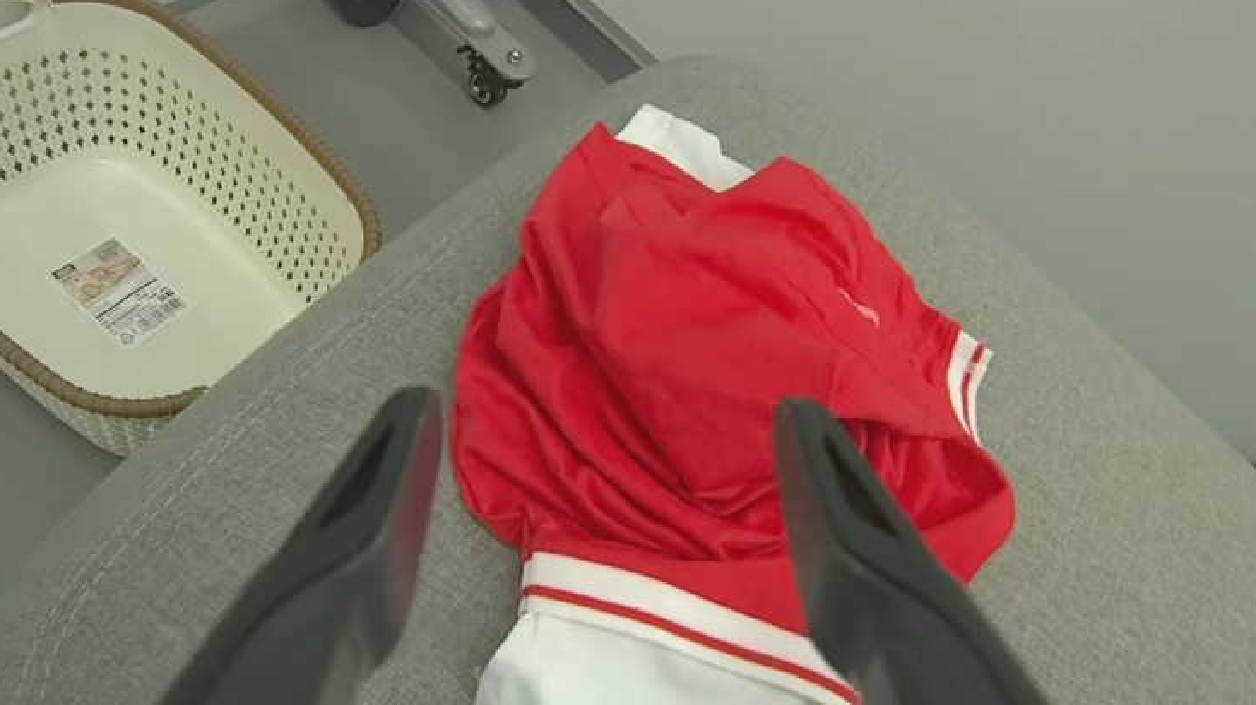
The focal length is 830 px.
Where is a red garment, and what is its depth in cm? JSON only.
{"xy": [697, 303], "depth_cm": 27.7}
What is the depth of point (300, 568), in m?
0.076
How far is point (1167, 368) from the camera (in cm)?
73.8
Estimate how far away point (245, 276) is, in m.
0.660
